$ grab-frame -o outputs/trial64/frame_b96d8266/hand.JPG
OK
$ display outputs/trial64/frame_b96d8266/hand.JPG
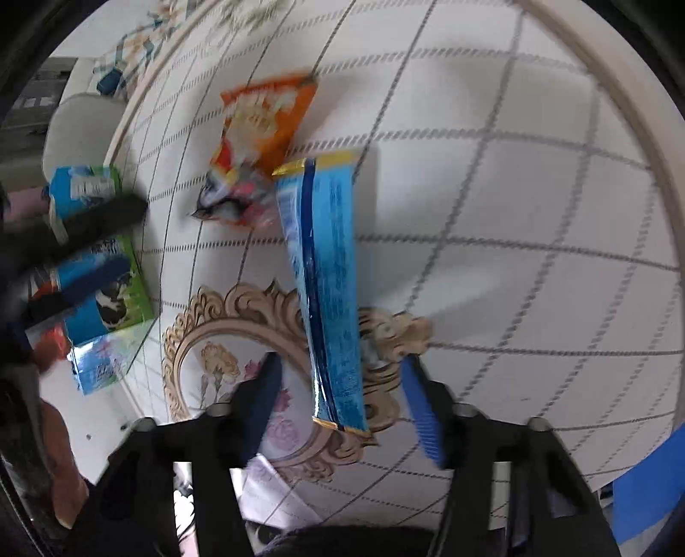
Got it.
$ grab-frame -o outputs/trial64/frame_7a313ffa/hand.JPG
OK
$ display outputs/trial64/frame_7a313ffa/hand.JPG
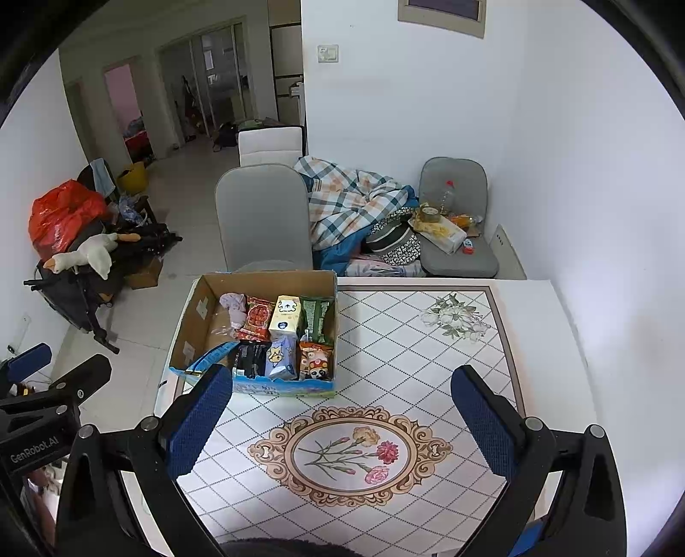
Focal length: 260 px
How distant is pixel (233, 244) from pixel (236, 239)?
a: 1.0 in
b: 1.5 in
a
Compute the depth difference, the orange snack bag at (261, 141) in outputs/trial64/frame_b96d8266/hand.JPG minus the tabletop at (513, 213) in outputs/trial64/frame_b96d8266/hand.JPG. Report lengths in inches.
1.1 in
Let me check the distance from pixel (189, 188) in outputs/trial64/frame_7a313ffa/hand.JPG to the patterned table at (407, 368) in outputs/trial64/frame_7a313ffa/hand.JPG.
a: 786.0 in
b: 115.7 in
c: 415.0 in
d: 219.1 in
b
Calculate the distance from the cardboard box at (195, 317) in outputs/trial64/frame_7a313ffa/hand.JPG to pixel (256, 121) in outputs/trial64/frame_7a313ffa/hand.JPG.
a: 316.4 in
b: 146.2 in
b
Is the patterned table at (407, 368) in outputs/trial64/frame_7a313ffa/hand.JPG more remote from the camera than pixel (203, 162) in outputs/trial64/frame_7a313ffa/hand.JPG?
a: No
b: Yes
a
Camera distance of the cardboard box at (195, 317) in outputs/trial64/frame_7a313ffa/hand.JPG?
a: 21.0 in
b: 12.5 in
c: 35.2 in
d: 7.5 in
a
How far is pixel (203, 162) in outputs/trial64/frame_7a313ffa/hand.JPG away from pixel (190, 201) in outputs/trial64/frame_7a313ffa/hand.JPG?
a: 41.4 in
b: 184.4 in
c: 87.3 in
a
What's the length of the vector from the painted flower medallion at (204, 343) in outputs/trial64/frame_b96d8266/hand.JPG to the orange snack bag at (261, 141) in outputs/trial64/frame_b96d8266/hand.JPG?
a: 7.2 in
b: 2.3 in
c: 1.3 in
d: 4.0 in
a
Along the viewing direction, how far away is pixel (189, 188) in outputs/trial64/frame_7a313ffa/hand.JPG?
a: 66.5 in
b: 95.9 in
b
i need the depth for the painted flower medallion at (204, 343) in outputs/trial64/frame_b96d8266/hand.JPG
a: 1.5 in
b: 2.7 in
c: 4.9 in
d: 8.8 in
d
